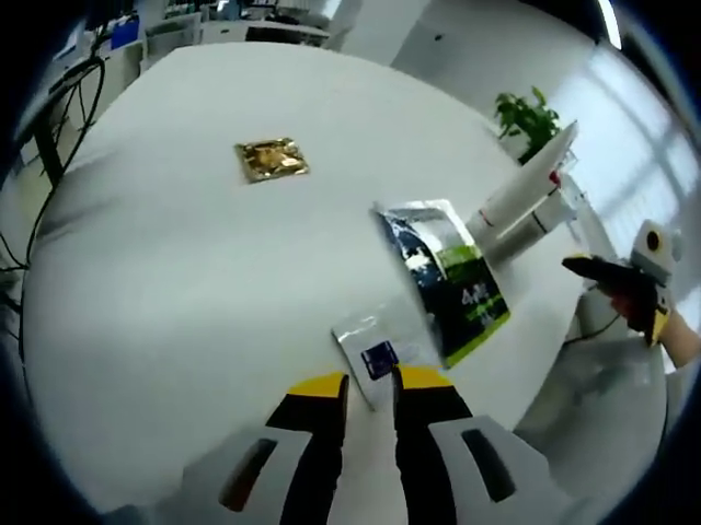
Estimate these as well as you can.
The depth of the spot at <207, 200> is 15.4 cm.
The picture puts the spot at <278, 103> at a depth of 26.8 cm.
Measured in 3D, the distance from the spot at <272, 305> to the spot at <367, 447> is 11.1 cm.
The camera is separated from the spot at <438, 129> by 44.9 cm.
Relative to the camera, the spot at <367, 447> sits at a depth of 11.1 cm.
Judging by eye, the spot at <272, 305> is 13.8 cm from the camera.
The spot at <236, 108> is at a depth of 23.0 cm.
